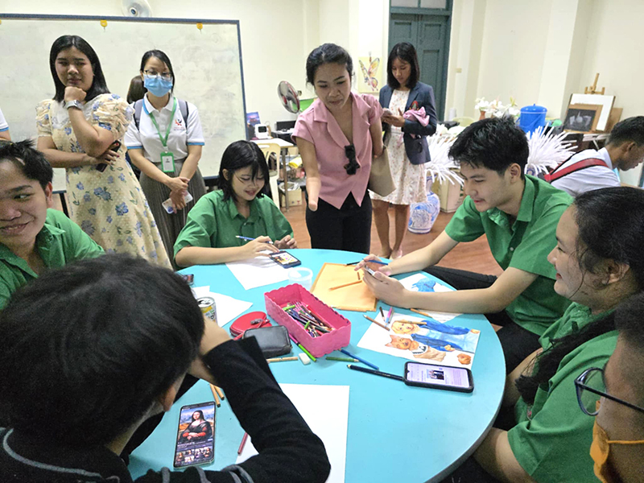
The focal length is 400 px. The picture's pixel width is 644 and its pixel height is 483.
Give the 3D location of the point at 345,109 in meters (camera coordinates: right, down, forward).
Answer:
(0.12, -0.66, 1.98)

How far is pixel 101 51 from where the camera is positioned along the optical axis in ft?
9.97

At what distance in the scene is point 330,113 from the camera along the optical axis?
1937 millimetres

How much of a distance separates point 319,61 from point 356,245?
0.96 metres

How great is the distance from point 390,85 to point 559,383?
2619 millimetres

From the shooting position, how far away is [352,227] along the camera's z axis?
2.16 m

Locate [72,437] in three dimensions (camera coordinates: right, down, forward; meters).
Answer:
(-0.32, 0.25, 0.51)

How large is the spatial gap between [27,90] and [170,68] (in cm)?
154

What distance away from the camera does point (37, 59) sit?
290 cm

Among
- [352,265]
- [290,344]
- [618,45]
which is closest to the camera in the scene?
[290,344]

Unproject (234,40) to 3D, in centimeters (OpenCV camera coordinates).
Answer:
(-73, -168, 329)

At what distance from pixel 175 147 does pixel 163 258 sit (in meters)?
0.68

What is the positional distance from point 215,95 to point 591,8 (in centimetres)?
430

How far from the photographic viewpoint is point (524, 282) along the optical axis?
1.25 m

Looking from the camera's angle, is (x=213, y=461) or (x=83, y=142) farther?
(x=83, y=142)

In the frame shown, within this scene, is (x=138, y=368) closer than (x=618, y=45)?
Yes

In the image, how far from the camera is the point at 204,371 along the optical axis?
729 mm

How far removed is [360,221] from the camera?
2145 mm

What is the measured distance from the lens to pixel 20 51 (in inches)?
112

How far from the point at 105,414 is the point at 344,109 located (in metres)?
1.76

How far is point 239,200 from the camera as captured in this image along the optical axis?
73.5 inches

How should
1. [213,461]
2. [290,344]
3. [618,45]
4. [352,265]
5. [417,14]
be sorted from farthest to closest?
[417,14] > [618,45] > [352,265] > [290,344] > [213,461]

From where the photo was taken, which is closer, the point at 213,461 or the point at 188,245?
the point at 213,461
